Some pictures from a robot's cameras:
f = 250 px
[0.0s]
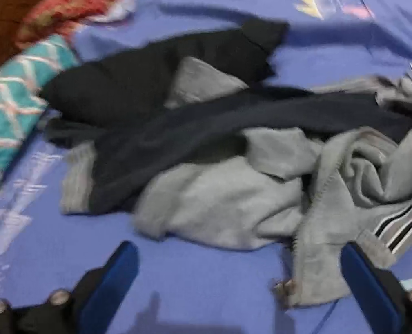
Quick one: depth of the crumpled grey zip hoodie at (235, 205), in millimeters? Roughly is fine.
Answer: 224 mm
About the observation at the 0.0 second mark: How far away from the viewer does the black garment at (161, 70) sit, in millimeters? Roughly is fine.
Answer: 418 mm
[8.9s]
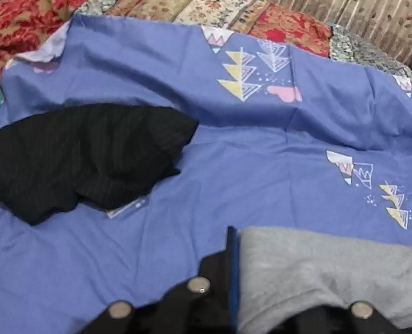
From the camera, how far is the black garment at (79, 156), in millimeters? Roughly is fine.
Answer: 387 mm
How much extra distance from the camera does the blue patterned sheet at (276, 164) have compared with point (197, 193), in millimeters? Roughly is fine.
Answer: 73 mm
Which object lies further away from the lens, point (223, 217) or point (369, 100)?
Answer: point (369, 100)
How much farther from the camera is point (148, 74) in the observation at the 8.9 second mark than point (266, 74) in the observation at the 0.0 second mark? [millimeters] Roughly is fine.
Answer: 97 mm
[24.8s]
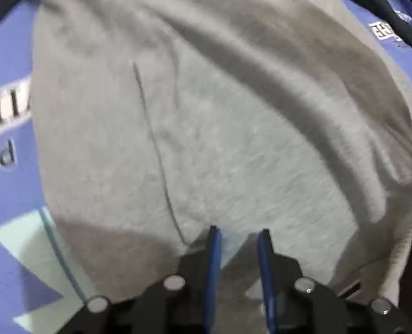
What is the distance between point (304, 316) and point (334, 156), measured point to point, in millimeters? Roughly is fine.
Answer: 120 mm
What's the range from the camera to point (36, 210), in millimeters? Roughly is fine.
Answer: 122 mm
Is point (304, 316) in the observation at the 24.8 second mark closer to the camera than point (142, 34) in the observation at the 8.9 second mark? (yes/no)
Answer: yes
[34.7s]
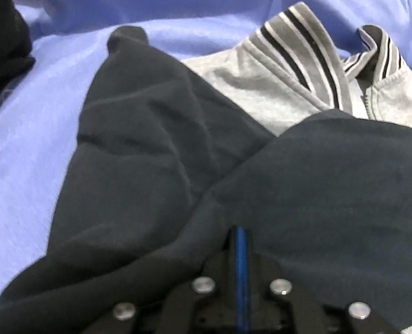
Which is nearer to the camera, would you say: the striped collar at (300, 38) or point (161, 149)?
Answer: point (161, 149)
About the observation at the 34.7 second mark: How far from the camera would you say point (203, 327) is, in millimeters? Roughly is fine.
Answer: 64 mm
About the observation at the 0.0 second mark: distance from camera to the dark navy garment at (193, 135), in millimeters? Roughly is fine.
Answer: 258 mm
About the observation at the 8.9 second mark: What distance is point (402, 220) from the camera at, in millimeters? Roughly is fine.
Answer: 417 mm
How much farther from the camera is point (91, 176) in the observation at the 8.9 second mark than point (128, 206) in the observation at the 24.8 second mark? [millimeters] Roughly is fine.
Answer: 223 mm
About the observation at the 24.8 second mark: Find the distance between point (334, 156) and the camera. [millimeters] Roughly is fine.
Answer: 155 mm
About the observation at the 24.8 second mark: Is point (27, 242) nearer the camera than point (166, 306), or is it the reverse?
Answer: point (166, 306)
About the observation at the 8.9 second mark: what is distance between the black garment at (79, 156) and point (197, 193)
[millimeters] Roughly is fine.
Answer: 208 mm
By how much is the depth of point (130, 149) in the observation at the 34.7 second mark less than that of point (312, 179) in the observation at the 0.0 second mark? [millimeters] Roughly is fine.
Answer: 105 mm
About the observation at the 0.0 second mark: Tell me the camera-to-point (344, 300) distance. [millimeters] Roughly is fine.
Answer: 168 mm
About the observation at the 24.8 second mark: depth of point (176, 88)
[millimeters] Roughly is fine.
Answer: 160 mm
